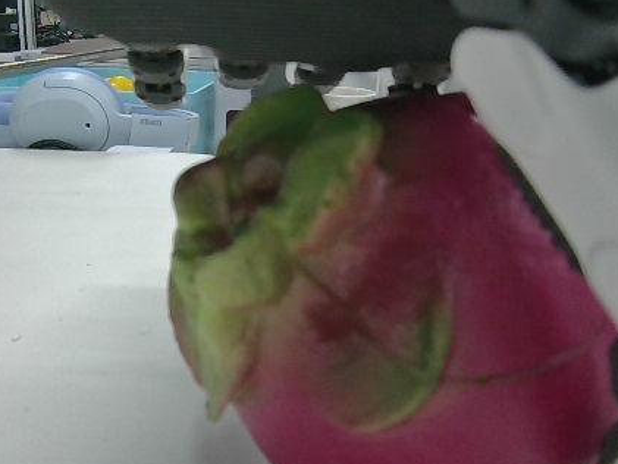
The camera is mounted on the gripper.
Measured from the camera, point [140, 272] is 32.0 centimetres away.
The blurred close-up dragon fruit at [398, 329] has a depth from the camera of 11.1 centimetres.
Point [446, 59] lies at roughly 10.1 centimetres from the camera.
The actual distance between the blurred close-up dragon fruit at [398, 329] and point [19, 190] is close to 39.1 centimetres.
